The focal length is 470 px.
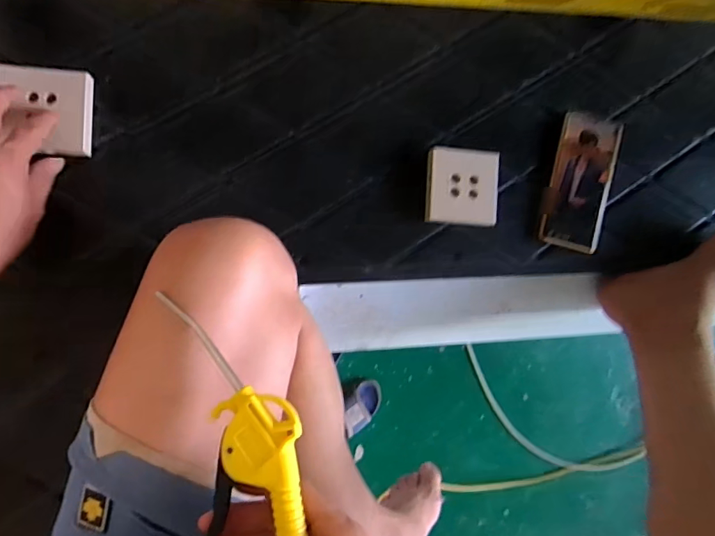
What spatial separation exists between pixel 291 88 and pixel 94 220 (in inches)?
10.18

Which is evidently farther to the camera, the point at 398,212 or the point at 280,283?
the point at 398,212

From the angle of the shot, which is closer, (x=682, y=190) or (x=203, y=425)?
(x=203, y=425)

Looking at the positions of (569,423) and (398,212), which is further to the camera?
(569,423)

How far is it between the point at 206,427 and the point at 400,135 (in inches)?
14.98

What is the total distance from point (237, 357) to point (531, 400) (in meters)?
1.357

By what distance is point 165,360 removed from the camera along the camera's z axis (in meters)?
0.343

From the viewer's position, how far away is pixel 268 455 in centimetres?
30.6

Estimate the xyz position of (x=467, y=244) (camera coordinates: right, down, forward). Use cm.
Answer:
(13.1, -2.9, 55.8)

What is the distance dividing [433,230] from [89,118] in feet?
1.271

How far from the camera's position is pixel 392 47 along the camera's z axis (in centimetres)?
54.5

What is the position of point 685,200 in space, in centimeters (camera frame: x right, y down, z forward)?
(44.7, -9.2, 63.8)

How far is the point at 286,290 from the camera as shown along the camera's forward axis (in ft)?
1.330

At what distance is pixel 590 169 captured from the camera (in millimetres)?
568

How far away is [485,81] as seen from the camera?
564 mm

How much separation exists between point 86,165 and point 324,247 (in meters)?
0.263

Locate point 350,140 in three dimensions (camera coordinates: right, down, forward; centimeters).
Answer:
(-0.8, -14.7, 53.9)

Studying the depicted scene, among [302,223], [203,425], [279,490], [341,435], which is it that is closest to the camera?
[279,490]

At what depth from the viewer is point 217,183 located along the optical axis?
498 millimetres

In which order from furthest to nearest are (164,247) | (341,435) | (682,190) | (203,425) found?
(682,190) → (341,435) → (164,247) → (203,425)

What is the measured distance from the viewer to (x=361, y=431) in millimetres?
1348

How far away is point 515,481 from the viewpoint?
1450 mm

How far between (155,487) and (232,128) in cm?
35.5
